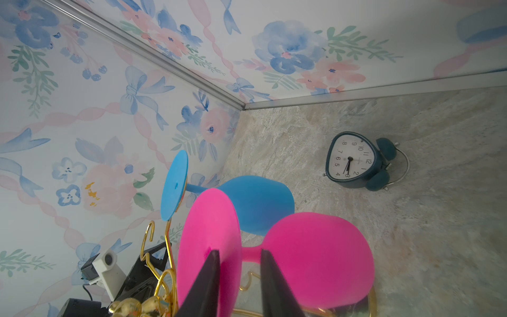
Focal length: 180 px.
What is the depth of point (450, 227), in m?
0.228
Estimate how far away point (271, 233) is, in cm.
15.8
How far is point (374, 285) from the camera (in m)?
0.272
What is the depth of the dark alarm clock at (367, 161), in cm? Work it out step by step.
Real size ≈ 6.8 cm
Opposite edges: (363, 186), (371, 142)
Apparent size = √((371 - 363)² + (186 - 142)²) = 45 px
Depth = focal length × real size / apparent size = 180 × 6.8 / 45 = 27.2 cm
